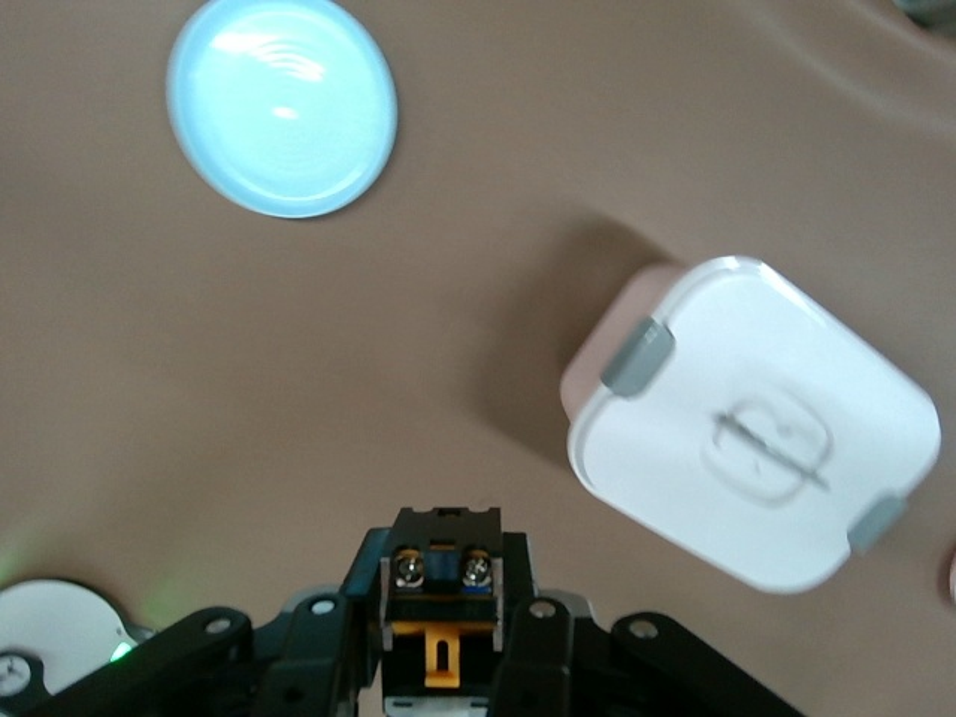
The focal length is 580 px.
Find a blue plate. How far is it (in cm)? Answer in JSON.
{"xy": [280, 88], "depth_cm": 50.4}
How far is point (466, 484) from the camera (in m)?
0.663
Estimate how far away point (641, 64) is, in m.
0.541
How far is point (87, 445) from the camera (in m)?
0.591
